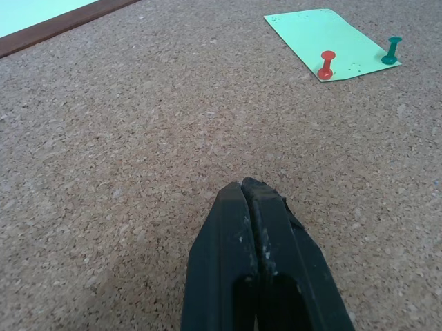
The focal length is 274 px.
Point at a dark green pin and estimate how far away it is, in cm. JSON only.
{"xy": [392, 50], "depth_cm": 15.2}
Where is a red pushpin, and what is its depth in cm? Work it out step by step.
Location: (327, 63)
Opposite edges: (324, 79), (328, 51)
Apparent span = √((328 - 324)² + (79 - 51)²) = 28 px
True span ≈ 1.4 cm
Distance = focal length × true span / apparent span = 274 × 1.4 / 28 = 13.7 cm
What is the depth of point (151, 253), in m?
0.093
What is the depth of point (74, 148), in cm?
11.9
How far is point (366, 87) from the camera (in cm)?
14.3
